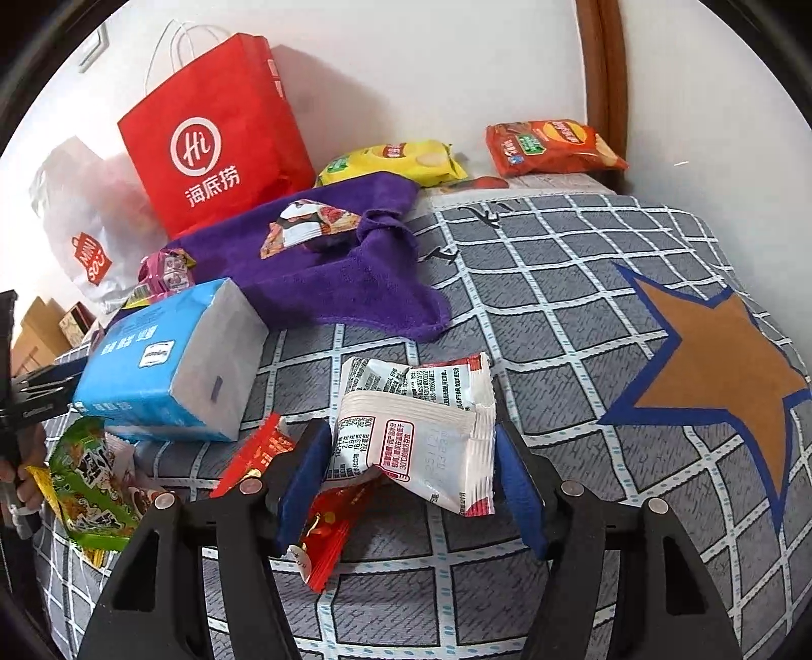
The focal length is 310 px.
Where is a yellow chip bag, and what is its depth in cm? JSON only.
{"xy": [393, 162], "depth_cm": 33.3}
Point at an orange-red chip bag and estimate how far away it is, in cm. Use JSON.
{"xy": [550, 147], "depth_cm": 32.1}
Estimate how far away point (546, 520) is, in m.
0.064
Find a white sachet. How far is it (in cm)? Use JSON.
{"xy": [420, 432], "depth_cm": 10.4}
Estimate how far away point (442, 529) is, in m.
0.103
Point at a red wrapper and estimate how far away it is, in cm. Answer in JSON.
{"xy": [325, 513], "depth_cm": 10.4}
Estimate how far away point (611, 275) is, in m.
0.175
